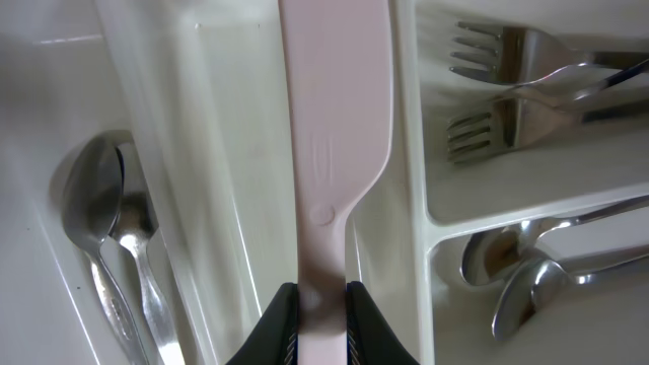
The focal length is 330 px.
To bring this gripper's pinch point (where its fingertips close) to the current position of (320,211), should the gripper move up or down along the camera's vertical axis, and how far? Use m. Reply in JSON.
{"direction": "up", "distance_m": 0.027}

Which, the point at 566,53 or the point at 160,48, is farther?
the point at 566,53

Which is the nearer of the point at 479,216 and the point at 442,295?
the point at 479,216

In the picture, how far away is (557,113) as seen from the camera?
0.518ft

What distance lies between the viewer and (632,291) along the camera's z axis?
0.200 meters

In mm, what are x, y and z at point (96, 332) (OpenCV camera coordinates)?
(-110, 72, 156)

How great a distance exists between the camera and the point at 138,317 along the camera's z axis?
15.6 cm

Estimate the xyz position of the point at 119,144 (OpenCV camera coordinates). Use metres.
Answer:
(-0.085, -0.016, 0.134)

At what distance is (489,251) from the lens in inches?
6.31

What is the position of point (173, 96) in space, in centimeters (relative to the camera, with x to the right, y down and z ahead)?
(-6.2, -3.5, 13.4)

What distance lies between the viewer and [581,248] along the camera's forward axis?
188 mm

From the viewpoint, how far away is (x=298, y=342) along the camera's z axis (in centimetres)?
9.2

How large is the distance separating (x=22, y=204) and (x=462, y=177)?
0.619 ft

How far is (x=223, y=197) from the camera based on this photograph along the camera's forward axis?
0.147 m

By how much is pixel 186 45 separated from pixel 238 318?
0.420 feet

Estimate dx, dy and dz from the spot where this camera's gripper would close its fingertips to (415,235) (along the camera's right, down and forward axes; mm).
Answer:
(33, -15, 22)

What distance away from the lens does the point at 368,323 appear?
68 millimetres

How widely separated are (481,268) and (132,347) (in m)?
0.176

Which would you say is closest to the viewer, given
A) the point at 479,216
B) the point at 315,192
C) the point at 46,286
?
the point at 315,192

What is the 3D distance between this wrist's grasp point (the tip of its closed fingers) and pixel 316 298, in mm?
8

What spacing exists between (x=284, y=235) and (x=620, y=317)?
201 mm

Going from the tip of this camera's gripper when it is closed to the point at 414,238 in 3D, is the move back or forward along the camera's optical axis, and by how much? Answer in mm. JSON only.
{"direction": "forward", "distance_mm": 23}

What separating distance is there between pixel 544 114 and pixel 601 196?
4.7 cm

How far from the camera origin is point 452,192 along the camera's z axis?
138 millimetres

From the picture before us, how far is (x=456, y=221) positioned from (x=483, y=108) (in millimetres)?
63

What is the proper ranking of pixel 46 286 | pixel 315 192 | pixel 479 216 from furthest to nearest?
pixel 46 286
pixel 479 216
pixel 315 192

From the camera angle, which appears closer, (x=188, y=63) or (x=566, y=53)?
(x=188, y=63)
